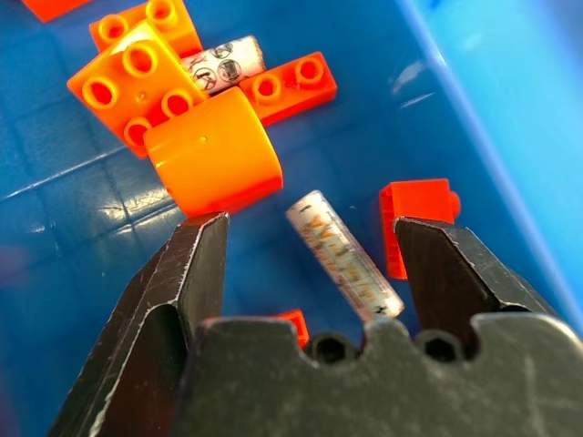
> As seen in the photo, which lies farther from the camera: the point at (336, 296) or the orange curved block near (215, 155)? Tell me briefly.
The point at (336, 296) is the more distant one.
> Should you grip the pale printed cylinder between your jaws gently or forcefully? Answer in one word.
Gently
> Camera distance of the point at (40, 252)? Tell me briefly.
Maybe 4.7 in.
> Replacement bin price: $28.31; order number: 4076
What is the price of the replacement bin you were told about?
The replacement bin costs $28.31.
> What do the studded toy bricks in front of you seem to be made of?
Hard plastic
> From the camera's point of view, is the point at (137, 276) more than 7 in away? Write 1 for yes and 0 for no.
0
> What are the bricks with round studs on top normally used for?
Building toy structures
